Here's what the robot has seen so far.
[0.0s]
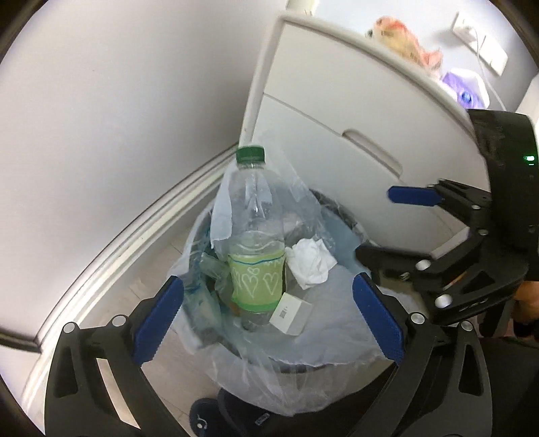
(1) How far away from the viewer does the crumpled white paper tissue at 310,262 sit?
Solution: 234 mm
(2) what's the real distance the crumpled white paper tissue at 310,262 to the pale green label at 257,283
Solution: 67 mm
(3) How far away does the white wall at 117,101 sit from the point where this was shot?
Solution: 189 mm
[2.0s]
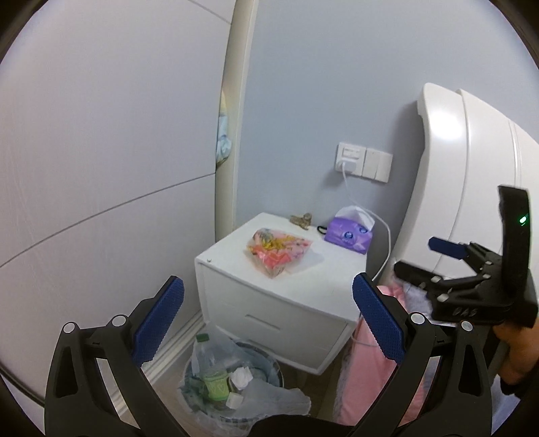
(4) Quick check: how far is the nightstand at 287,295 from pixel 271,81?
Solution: 612 mm
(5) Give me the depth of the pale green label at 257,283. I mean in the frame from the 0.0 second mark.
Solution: 209 mm
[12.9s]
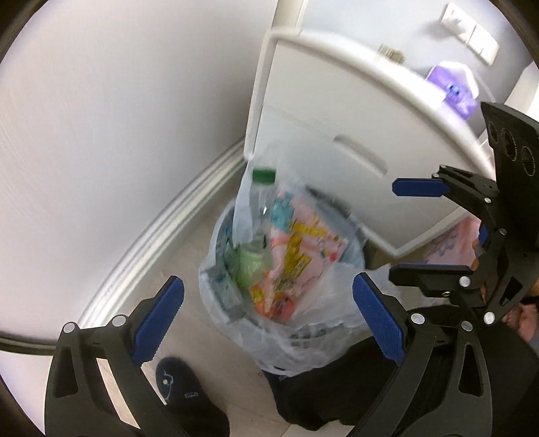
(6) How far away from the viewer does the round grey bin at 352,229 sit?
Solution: 327 mm
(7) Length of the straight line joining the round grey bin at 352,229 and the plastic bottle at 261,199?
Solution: 165 mm
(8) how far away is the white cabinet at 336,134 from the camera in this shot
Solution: 270 mm
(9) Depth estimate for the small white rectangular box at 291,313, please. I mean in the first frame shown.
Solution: 206 mm
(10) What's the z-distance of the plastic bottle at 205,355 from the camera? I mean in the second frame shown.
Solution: 400 mm
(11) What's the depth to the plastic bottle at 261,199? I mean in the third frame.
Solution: 273 mm
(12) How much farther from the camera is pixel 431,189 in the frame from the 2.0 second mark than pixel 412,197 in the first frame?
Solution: 203 mm
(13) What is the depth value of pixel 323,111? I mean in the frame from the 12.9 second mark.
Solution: 252 mm
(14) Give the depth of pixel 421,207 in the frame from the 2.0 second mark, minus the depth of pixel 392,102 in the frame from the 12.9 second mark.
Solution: 189 mm
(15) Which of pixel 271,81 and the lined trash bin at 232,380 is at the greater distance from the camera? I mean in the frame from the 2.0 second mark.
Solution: pixel 271,81
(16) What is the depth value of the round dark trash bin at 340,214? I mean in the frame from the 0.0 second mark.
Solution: 281 mm
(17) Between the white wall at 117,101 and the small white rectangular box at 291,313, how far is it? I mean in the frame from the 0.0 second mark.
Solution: 345 mm
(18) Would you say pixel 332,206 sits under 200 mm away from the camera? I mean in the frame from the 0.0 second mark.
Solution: no
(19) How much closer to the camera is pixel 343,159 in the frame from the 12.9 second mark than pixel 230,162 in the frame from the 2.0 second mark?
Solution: 383 mm
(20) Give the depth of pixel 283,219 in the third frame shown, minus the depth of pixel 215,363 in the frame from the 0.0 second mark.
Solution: 145 mm
